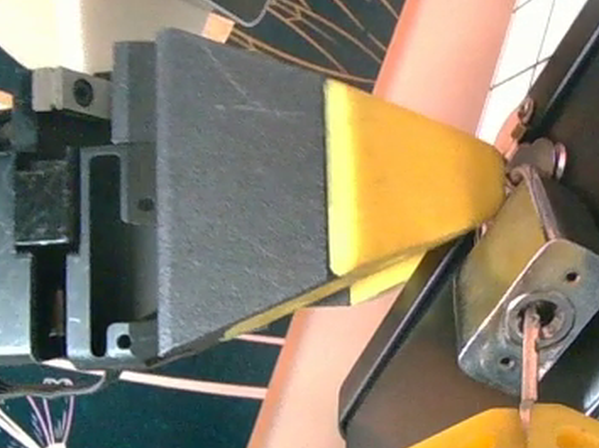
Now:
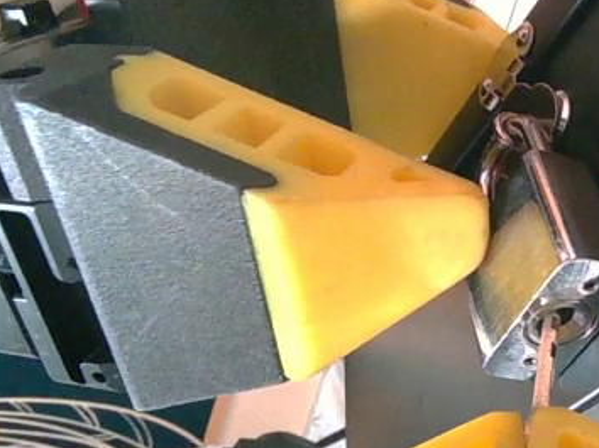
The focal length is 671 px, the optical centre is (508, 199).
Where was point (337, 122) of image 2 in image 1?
hidden
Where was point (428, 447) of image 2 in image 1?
on the gripper
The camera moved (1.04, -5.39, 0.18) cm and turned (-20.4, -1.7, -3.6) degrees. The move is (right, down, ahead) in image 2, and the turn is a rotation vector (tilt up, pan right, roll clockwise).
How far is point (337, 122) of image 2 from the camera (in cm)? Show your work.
In image 1: hidden, so can't triangulate
Depth by eye ≈ 19.1 cm
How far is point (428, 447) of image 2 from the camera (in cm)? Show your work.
In image 1: it moves with the camera, so can't triangulate
Depth by eye ≈ 7.8 cm
